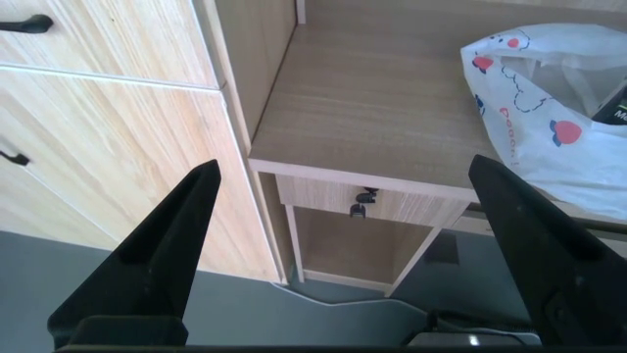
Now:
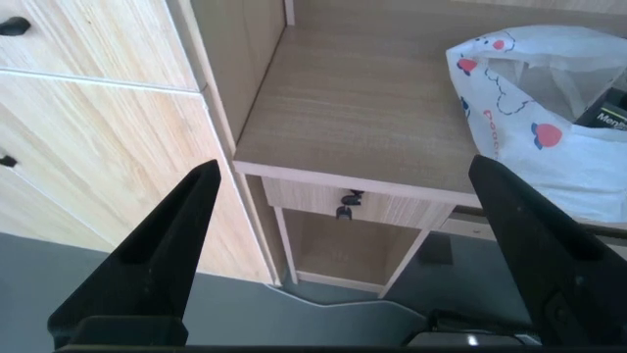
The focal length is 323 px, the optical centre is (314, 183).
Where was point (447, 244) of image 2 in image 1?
[453, 244]
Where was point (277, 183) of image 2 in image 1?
[291, 181]
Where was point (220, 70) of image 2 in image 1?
[239, 67]
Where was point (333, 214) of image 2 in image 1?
[347, 212]
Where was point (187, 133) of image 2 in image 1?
[204, 131]
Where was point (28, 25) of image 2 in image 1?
[51, 23]
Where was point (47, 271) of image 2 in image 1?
[54, 270]
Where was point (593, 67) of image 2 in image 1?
[606, 65]
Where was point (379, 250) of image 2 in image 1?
[386, 249]
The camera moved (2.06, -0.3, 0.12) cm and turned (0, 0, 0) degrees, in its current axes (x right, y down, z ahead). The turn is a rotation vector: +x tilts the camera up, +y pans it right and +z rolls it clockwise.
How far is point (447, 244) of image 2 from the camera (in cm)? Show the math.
Match in image 1: (453, 244)
Lens distortion: small
Without the rotation = (453, 244) rotated by (0, 0, 0) degrees = (453, 244)
Parallax in x = 453 - 447 = 6 px, too small to triangulate
Depth by eye ≈ 113.2 cm
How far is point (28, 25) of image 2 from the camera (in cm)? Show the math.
Match in image 1: (51, 23)
Lens distortion: small
Without the rotation = (51, 23) rotated by (0, 0, 0) degrees = (51, 23)
Parallax in x = 51 - 28 = 23 px
Pixels from centre = 51 - 314 = -263 px
Depth = (focal length × move right - pixels from centre × move ahead) / parallax = (323 × 2.06 - (-263) × 0.12) / 23 = (665.38 - (-31.56)) / 23 = 696.94 / 23 = 30.3 cm
